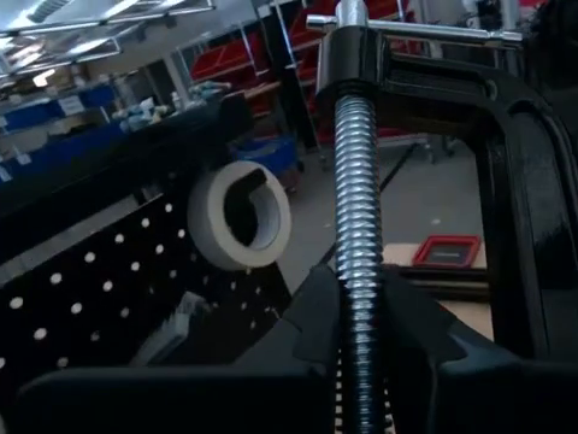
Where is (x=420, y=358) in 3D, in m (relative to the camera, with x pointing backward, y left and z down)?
(-0.065, -0.023, 0.024)

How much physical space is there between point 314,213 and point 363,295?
3.17 metres

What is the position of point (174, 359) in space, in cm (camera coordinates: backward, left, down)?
(-30.9, 8.8, 11.1)

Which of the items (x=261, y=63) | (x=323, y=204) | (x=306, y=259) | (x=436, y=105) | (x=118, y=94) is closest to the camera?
(x=436, y=105)

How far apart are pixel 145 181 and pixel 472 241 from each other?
668 mm

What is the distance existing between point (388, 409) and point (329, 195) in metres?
3.46

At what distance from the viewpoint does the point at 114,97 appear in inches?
182.85

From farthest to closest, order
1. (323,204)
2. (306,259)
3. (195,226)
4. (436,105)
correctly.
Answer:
(323,204), (306,259), (195,226), (436,105)

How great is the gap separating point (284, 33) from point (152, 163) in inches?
152.41

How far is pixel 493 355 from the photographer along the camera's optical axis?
0.06 meters

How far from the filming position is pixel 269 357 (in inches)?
2.41

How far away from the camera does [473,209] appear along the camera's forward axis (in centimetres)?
242.6

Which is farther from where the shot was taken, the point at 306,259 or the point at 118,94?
the point at 118,94

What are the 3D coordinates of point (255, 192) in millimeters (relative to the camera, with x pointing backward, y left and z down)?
(-449, 37, -28)

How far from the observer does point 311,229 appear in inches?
118.20

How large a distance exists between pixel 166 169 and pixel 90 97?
16.078 ft

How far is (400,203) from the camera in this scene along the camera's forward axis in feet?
9.51

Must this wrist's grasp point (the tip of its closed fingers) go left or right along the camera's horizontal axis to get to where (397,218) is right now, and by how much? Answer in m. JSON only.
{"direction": "right", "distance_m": 0.749}

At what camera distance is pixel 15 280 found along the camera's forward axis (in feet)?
1.06

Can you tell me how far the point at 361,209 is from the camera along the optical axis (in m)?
0.10

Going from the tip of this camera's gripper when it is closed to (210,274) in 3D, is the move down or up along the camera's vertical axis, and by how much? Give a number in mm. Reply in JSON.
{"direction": "down", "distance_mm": 48}

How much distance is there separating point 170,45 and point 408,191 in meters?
3.61

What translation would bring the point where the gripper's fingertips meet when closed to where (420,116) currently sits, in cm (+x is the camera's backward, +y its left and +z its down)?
(-1.2, -2.2, -5.2)

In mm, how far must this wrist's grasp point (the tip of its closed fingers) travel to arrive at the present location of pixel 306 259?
2487

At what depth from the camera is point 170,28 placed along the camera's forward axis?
4.92 meters

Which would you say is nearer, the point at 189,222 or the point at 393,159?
the point at 189,222

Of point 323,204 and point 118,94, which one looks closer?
point 323,204
